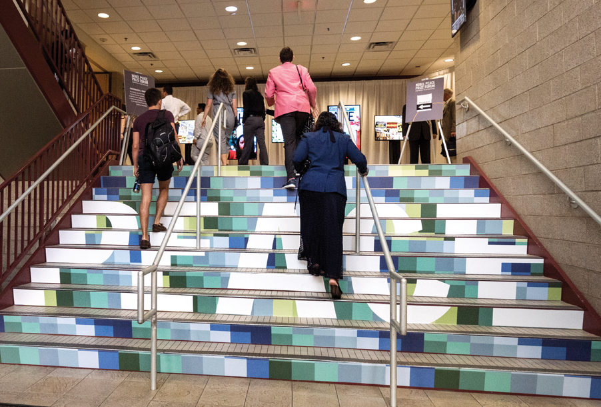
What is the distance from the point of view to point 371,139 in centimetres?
1013

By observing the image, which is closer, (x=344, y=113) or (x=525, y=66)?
(x=525, y=66)

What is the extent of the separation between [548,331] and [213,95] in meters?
4.41

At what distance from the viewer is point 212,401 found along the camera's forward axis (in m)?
2.03

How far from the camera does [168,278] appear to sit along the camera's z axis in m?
2.82

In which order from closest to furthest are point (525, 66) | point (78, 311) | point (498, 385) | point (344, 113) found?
point (498, 385)
point (78, 311)
point (525, 66)
point (344, 113)

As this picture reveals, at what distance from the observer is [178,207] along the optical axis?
2.52m

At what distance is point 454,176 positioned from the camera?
3.84 metres

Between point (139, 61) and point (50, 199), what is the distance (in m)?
5.90

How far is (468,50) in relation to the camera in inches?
165

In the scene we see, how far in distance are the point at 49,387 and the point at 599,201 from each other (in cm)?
368

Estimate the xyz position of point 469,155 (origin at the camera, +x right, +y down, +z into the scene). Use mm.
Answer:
(1982, -567, 4180)

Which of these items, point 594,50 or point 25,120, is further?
point 25,120

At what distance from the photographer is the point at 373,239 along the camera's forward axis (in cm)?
311

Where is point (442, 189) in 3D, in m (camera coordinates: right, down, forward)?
(1.43, -0.14, 3.60)

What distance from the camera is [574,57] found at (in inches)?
101

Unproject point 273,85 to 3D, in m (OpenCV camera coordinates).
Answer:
(-0.28, -1.21, 3.68)

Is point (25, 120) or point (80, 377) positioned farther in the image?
point (25, 120)

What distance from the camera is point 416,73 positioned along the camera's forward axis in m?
9.72

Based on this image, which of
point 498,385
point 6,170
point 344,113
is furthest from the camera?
point 6,170

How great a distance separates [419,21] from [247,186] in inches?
199

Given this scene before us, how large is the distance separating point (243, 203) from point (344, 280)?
4.61 feet

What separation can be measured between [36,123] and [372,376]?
15.8 ft
